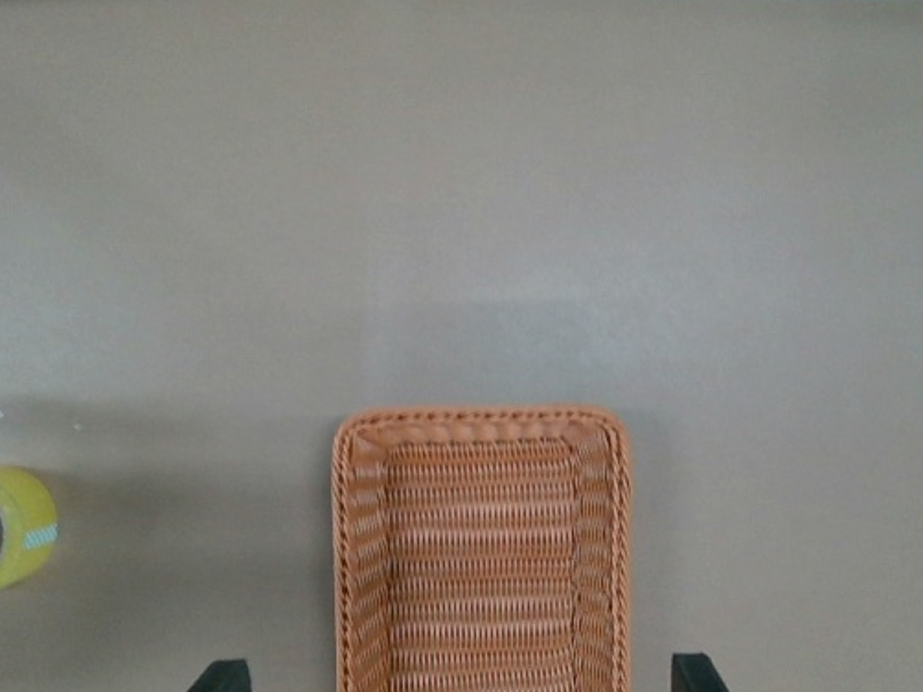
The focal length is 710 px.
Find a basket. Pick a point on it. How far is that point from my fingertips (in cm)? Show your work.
Where the fingertips would meet: pixel (463, 668), depth ~ 16.4 cm
Basket: pixel (478, 416), depth ~ 59.9 cm
Forward = object depth - fingertip depth = 59.9 - 16.4 = 43.5 cm
Right of the fingertips ~ -1.5 cm
Down from the fingertips ~ -5.4 cm
Straight-line distance = sqrt(forward**2 + right**2 + down**2) = sqrt(43.5**2 + (-1.5)**2 + (-5.4)**2) = 43.9 cm
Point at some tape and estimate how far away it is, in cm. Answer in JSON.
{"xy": [24, 510], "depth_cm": 59.0}
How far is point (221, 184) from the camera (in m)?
0.62
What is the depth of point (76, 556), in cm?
63.2
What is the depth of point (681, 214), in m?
0.64
